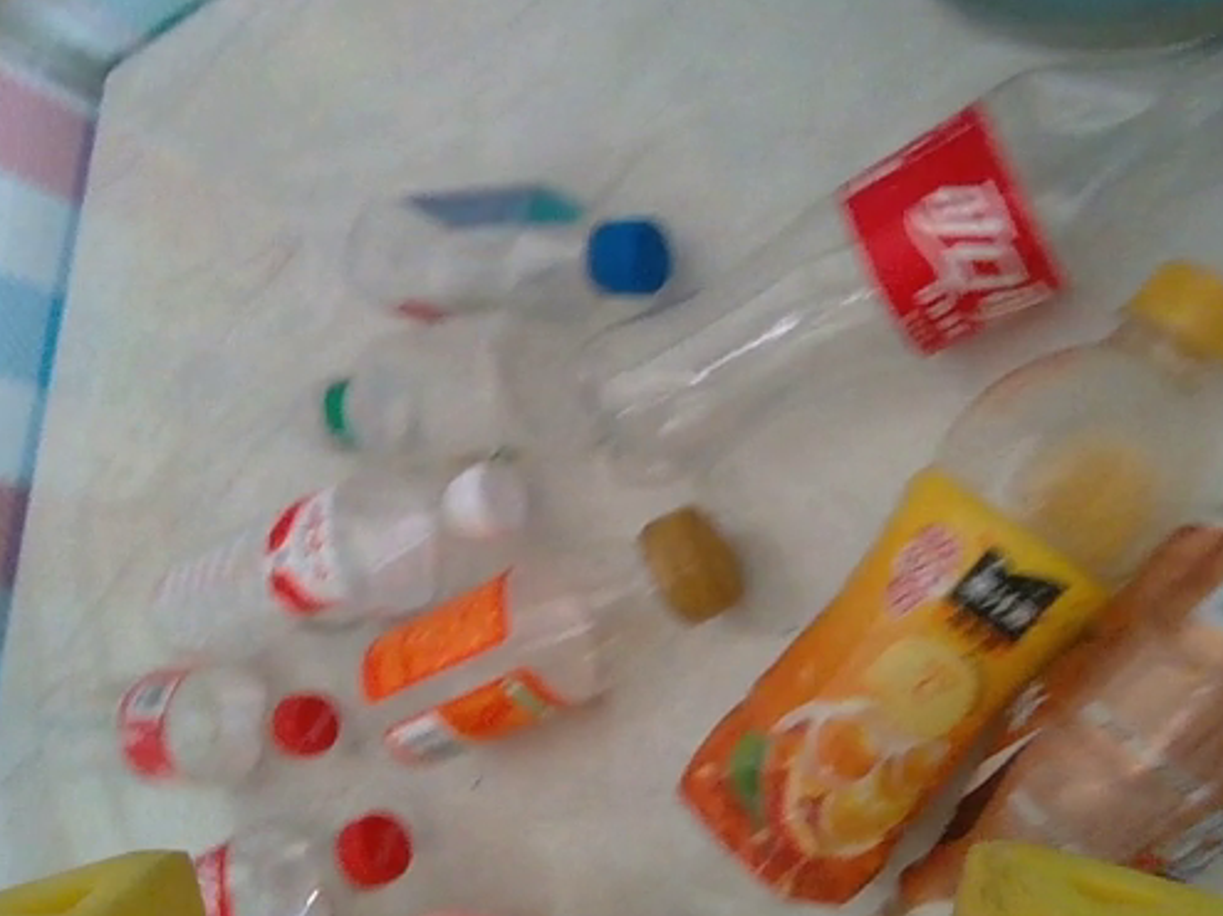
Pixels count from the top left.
With the camera looking straight north, which compass direction, west or east, leads from the blue cap at (630, 253) toward the white-capped bottle at (382, 540)?
west

Which would hide a larger part of the camera image when carried close to the lens, the blue cap at (630, 253) or the white-capped bottle at (382, 540)?
the white-capped bottle

If this photo were flipped horizontally, left to right, would the white-capped bottle at (382, 540) be on the left or right side of the blue cap at (630, 253)?
right

